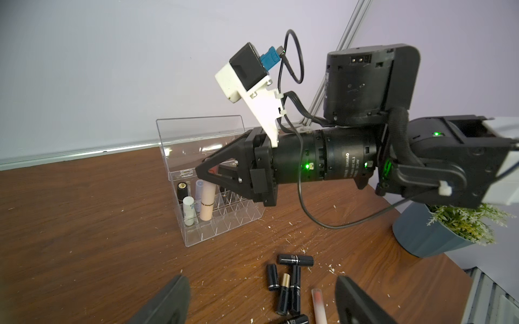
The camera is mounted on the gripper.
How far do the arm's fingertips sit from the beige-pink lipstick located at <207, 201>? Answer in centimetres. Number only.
18.4
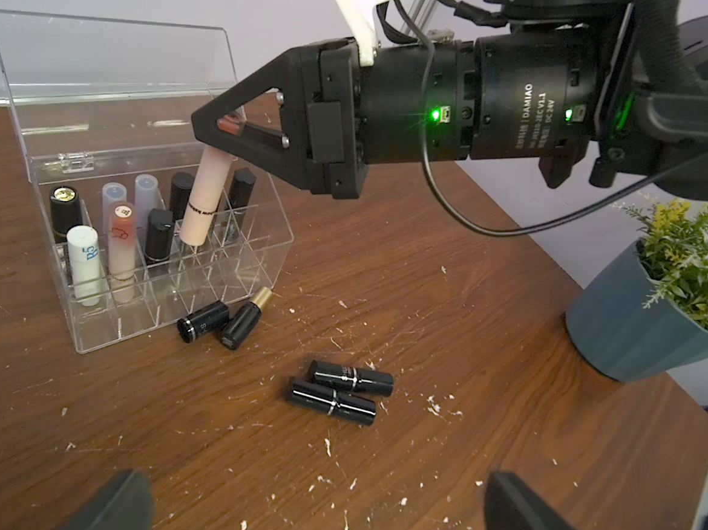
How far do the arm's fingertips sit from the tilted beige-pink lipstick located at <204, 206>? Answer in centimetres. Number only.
21.2
